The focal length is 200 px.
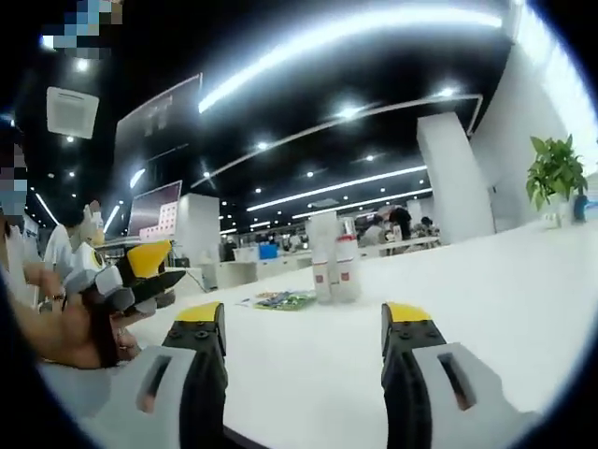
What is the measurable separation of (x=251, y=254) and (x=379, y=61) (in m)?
3.346

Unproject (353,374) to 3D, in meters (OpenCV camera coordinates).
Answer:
(0.045, 0.136, 0.131)

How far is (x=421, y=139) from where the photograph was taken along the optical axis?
246.3cm

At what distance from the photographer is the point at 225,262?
11.145ft

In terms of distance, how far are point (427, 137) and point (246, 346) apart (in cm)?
303.7

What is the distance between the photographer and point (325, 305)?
1.234 feet

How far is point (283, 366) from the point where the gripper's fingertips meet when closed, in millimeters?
103

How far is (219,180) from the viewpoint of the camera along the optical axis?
14.497 feet

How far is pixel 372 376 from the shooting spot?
121 mm

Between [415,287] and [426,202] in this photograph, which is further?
[426,202]

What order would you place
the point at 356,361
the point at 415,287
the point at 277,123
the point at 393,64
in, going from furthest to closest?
the point at 277,123, the point at 393,64, the point at 415,287, the point at 356,361

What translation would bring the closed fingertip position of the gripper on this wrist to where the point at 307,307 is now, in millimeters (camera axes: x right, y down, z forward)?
(-1, 126, 256)

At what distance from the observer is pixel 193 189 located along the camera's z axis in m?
4.532

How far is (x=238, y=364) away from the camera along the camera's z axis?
162 millimetres

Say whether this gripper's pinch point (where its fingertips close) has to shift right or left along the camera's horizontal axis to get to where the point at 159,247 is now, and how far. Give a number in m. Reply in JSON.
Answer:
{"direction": "left", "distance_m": 0.157}

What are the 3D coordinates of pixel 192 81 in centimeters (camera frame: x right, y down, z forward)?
(-46.7, -58.3, 58.4)

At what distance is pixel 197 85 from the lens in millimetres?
586

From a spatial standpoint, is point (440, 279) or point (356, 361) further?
point (440, 279)

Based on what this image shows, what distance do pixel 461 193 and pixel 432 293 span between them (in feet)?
8.153

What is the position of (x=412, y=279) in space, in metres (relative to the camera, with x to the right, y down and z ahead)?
(0.289, 0.156, 0.448)

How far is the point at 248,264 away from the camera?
11.032ft

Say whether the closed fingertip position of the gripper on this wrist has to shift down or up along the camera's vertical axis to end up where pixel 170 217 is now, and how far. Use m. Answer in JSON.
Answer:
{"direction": "up", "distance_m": 0.065}

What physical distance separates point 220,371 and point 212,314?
0.109 feet

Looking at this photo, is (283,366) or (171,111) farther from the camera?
(171,111)

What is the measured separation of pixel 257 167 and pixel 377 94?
2.919m

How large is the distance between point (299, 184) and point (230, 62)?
3567mm

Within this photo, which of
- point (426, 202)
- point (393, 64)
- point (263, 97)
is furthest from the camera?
point (426, 202)
